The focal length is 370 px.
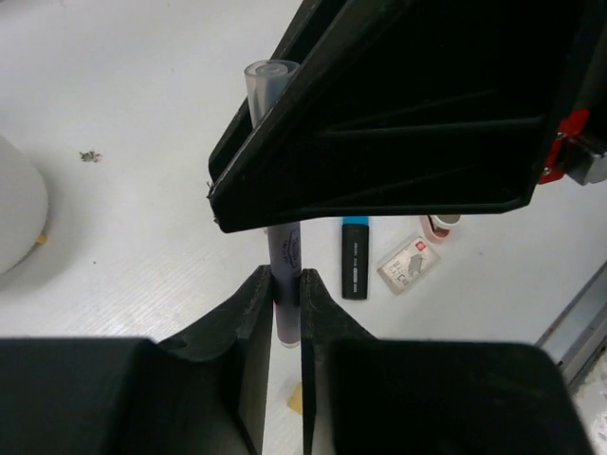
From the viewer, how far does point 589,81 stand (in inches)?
2.97

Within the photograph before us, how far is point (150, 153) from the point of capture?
15.52 inches

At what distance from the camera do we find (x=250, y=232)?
1.219 feet

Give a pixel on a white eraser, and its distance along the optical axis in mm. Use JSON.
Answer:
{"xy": [408, 265], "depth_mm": 352}

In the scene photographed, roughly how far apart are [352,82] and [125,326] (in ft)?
1.075

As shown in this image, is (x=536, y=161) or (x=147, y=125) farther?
(x=147, y=125)

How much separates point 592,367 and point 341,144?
39.8cm

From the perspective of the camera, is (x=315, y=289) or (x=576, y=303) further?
(x=576, y=303)

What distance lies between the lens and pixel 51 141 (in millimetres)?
392

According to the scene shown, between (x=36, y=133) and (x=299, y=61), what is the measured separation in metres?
0.418

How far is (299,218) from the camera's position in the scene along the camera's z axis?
0.099m

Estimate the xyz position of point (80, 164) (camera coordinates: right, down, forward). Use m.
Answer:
(-0.230, -0.072, 0.385)

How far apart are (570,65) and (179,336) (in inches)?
3.75

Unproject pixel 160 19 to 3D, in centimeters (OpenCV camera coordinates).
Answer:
(-17.3, -26.7, 45.8)

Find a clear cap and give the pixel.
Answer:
(268,81)

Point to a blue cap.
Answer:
(356, 221)

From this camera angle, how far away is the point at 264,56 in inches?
17.63

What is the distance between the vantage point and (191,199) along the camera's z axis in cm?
37.9

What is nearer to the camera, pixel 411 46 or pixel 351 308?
pixel 411 46

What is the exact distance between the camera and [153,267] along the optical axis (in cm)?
35.3
